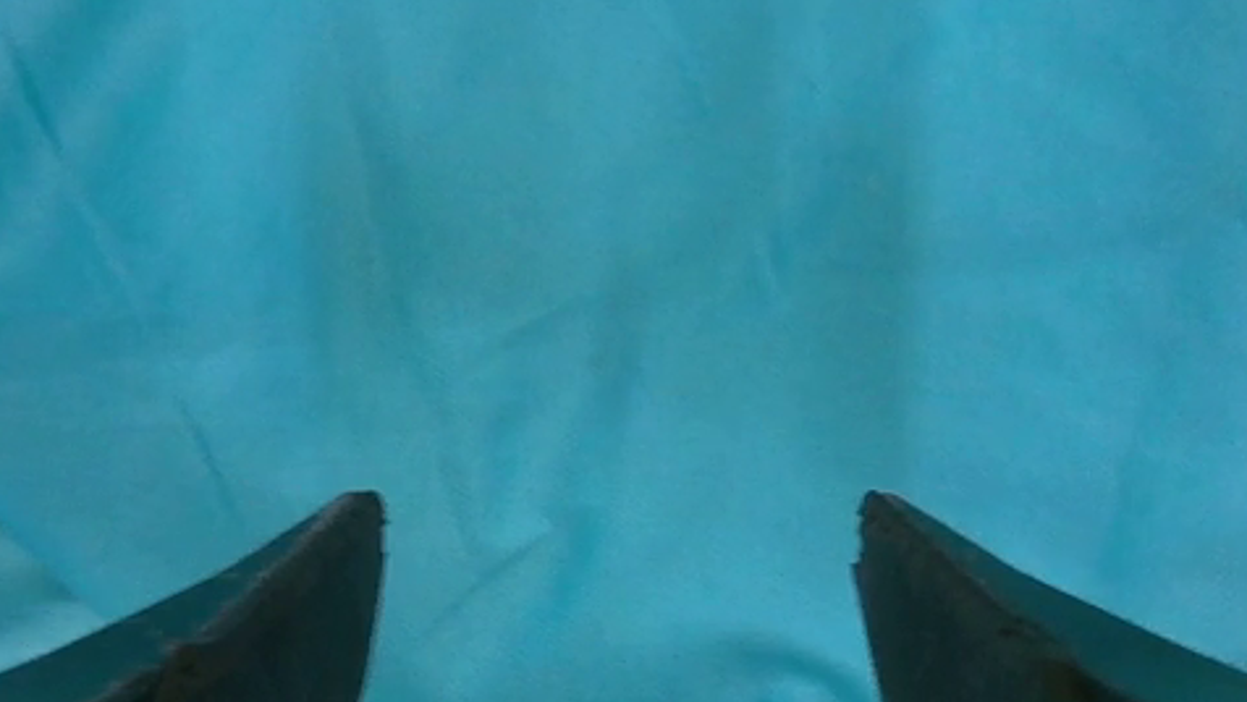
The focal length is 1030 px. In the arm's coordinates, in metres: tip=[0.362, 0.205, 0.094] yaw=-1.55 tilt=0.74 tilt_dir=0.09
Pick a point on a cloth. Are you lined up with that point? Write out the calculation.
Cloth: at (619, 158)
Where the gripper would land if lowered straight down: (641, 427)
Error right in the picture ≈ -0.004 m
Error up in the picture ≈ 0.058 m
Picture right, in the arm's axes = (cos(yaw), sin(yaw)) = (cos(-1.55), sin(-1.55)) = (0.021, -1.000)
Picture up, in the arm's axes = (-sin(yaw), cos(yaw)) = (1.000, 0.021)
Move = error right × picture right + error up × picture up = -0.004 × (0.021, -1.000) + 0.058 × (1.000, 0.021) = (0.058, 0.005) m
New position = tip + move = (0.362, 0.205) + (0.058, 0.005) = (0.420, 0.210) m
Length of the move = √(0.058² + 0.005²) = 0.058 m
Lined up (within 0.02 m)? 0.058 ≥ 0.02, so no
